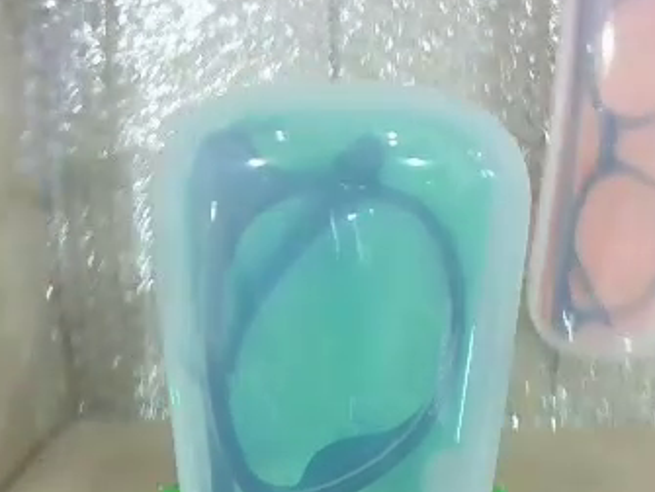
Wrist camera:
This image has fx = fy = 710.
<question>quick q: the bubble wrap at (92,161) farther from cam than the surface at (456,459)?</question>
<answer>yes</answer>
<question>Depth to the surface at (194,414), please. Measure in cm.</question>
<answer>11.2 cm</answer>
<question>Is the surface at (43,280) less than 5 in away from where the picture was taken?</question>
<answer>no</answer>
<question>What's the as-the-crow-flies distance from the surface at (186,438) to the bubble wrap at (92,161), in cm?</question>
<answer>19.7 cm</answer>
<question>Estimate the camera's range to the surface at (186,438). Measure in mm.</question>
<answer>114 mm</answer>
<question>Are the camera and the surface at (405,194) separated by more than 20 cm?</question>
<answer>no</answer>
